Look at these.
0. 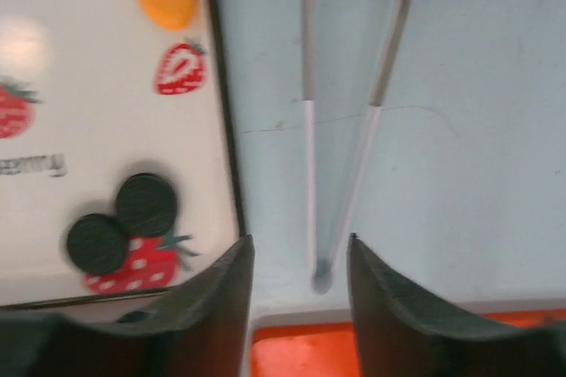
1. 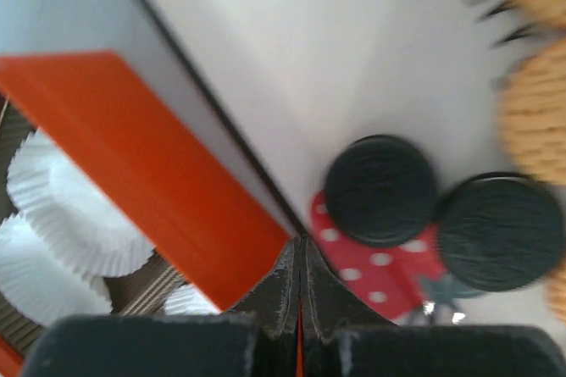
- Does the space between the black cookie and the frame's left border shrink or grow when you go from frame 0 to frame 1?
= grow
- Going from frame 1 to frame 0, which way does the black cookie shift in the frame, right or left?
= left
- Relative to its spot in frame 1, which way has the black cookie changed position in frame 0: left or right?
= left
